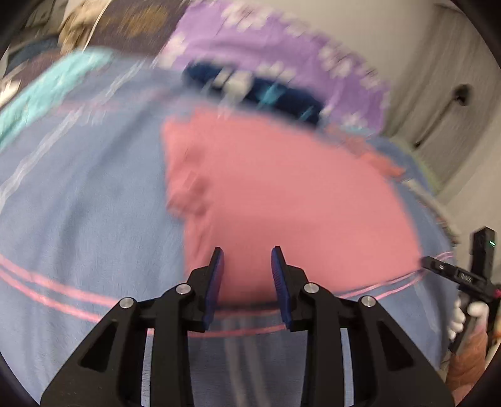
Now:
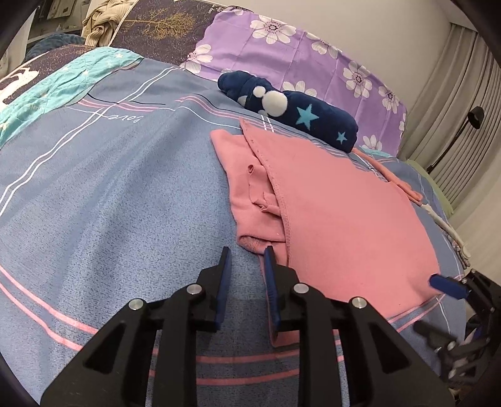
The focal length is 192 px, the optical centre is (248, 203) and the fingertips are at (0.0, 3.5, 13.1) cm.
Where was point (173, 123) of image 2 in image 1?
[129, 120]
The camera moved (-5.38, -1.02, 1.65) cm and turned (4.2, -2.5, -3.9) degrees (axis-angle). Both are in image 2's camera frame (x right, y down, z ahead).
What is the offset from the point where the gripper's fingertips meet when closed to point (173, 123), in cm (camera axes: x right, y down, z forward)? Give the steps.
In image 1: (129, 120)
Lens distortion: too large to triangulate
Depth ≈ 21.0 cm
Right of the camera ≈ -9.2 cm
Down from the camera ≈ -9.9 cm
Offset = (right, down, depth) - fingertips = (-9.2, -9.9, 21.0) - (0.0, 3.5, 13.1) = (-9.2, -13.4, 7.9) cm
Between the fingers? no
